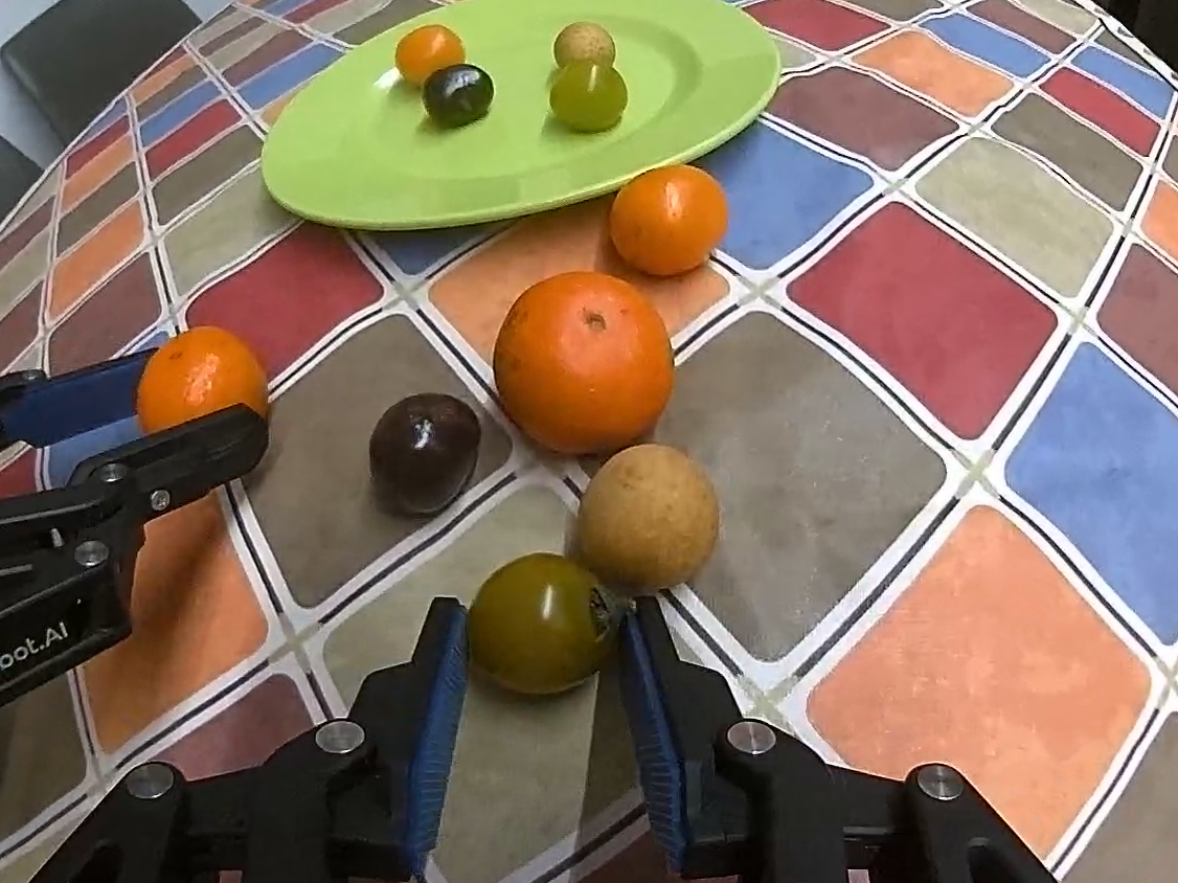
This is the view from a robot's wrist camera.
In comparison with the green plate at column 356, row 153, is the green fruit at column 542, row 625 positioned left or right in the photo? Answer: right
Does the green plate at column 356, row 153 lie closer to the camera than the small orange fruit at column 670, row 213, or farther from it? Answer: farther
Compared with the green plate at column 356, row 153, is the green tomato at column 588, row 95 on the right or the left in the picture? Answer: right
